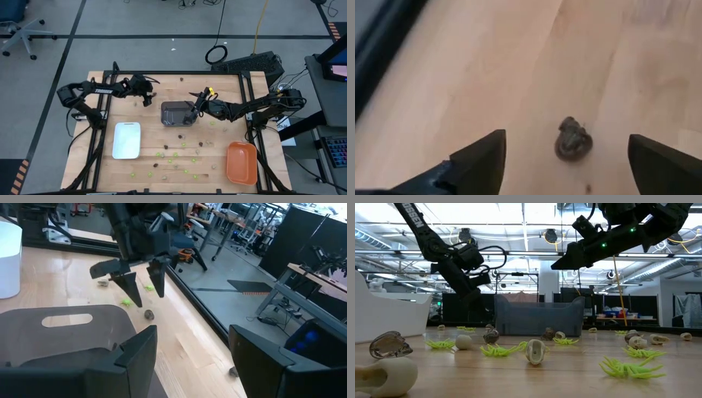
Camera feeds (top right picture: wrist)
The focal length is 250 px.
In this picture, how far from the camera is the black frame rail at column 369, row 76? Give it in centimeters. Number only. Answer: 19.1
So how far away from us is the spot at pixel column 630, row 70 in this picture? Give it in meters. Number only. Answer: 0.153
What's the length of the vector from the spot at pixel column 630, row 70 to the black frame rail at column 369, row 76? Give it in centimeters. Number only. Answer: 18.8
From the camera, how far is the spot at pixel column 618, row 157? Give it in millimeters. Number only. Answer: 136
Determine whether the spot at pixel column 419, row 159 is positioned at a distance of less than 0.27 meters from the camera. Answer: Yes.
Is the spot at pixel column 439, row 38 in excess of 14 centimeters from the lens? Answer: Yes.
